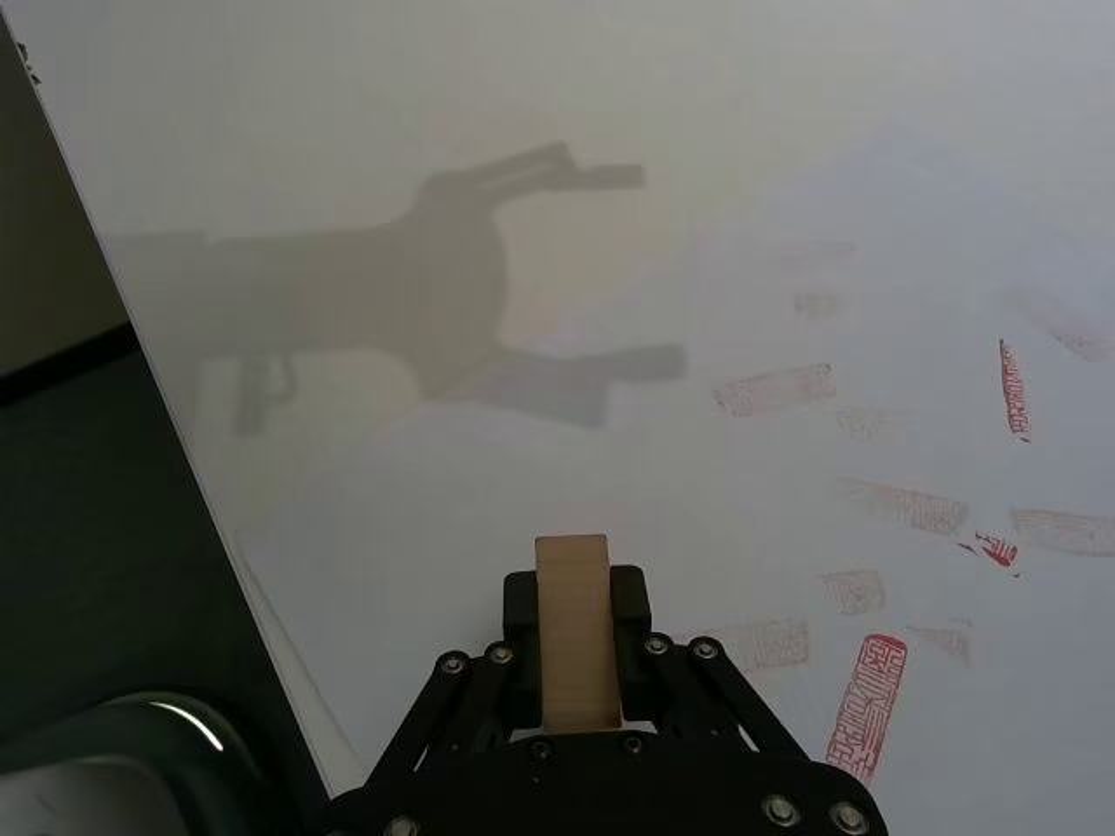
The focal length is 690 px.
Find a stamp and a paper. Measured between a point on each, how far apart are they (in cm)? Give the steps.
Stamp: at (858, 739), depth ≈ 17.7 cm
Paper: at (889, 274), depth ≈ 23.7 cm
Gap across the image ≈ 13.9 cm
Depth gap = 23.7 - 17.7 = 6.0 cm
Distance = √(gap across the image² + depth gap²) = √(13.9² + 6.0²) = 15.1 cm
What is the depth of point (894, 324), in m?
0.229
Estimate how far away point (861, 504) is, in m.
0.203
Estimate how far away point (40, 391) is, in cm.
111.6
